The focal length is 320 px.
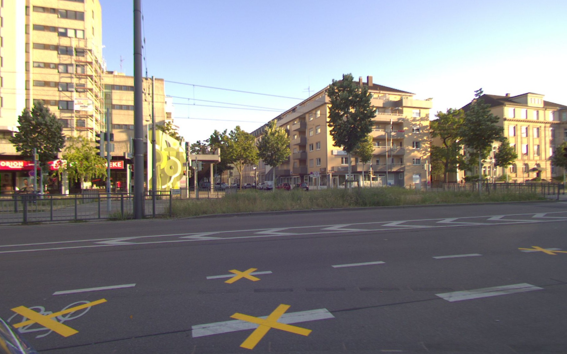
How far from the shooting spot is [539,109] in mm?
70839

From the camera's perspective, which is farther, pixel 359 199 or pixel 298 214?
pixel 359 199

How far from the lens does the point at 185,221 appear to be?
10725mm

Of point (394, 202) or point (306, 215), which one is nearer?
point (306, 215)

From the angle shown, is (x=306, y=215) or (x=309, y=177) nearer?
(x=306, y=215)

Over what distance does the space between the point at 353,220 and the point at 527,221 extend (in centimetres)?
517

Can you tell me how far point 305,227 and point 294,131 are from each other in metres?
55.7

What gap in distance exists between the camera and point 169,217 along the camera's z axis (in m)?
11.5

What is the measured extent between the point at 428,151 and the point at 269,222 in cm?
5496

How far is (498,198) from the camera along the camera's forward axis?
17.6 meters

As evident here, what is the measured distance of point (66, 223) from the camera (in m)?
10.4

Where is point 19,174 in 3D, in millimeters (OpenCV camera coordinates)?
(-36046, -280, 42561)

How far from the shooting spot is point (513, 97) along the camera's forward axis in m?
72.4

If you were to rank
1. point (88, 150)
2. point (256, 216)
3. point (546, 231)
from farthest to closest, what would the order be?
point (88, 150) > point (256, 216) > point (546, 231)

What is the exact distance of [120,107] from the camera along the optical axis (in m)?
58.1

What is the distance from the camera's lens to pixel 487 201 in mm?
16882

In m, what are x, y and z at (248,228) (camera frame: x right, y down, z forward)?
(-1.02, 1.43, 9.29)

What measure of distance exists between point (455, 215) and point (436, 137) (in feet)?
198

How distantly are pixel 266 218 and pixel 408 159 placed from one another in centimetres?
5079

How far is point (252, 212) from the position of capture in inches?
490

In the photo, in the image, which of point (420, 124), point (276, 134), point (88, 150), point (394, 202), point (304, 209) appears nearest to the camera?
point (304, 209)

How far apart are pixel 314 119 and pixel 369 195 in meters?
43.0

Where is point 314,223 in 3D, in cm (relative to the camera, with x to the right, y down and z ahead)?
(95, 142, 1011)
